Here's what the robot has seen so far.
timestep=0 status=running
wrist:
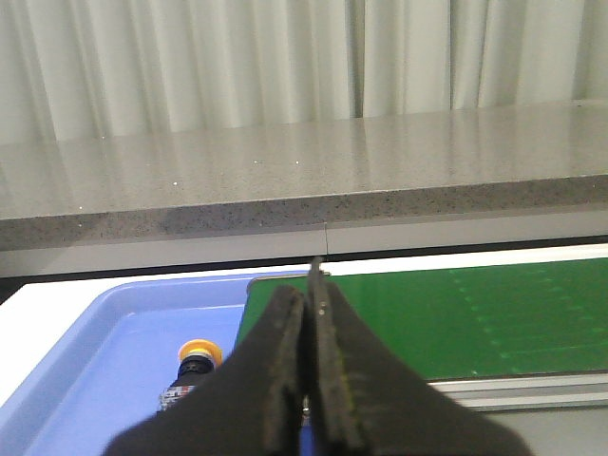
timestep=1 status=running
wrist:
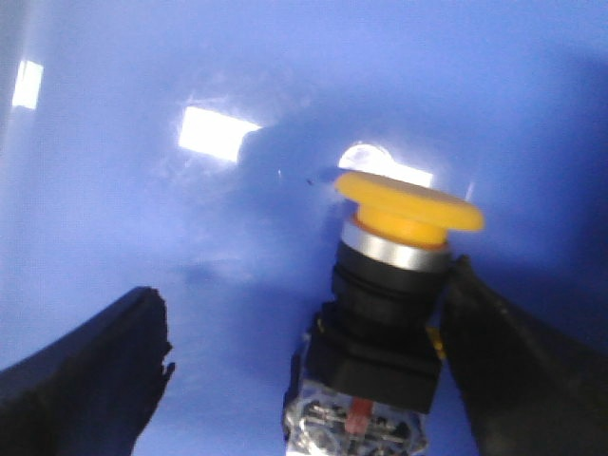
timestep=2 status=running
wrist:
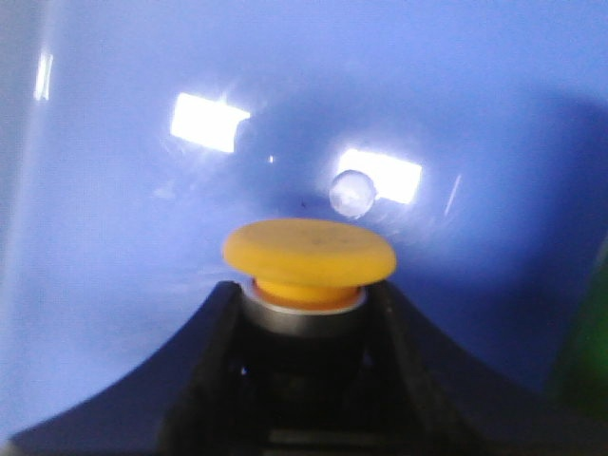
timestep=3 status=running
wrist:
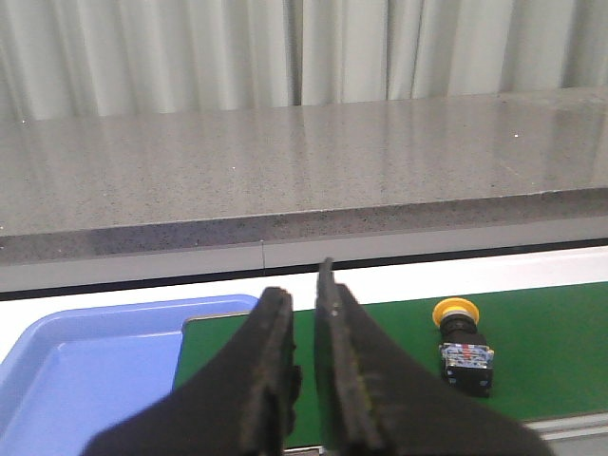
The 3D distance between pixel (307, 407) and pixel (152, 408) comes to thirty-one centimetres.
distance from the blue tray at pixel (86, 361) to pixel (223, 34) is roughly ninety-seven centimetres
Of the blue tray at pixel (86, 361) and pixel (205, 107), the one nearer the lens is the blue tray at pixel (86, 361).
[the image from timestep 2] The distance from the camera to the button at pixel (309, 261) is ten centimetres.
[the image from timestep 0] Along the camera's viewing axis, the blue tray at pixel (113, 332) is forty-nine centimetres out.
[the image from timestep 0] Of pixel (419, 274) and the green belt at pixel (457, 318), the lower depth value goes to the green belt at pixel (457, 318).
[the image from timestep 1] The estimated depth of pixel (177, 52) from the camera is thirteen centimetres.
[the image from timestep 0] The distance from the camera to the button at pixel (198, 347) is forty-one centimetres.
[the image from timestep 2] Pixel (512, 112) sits fourteen centimetres from the camera.
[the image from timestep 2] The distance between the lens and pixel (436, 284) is fifteen centimetres.
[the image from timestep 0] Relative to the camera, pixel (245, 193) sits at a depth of sixty-one centimetres.
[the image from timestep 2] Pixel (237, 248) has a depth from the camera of eleven centimetres.
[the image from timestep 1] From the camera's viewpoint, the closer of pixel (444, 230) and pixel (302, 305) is pixel (444, 230).
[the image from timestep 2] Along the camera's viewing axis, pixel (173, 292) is sixteen centimetres out.
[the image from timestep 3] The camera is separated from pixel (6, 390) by seven centimetres.
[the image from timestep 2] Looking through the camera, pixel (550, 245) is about fifteen centimetres away.
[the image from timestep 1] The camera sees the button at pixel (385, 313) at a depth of eleven centimetres.
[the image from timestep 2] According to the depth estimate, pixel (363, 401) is six centimetres from the camera.
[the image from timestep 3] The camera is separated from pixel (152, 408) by seven centimetres.
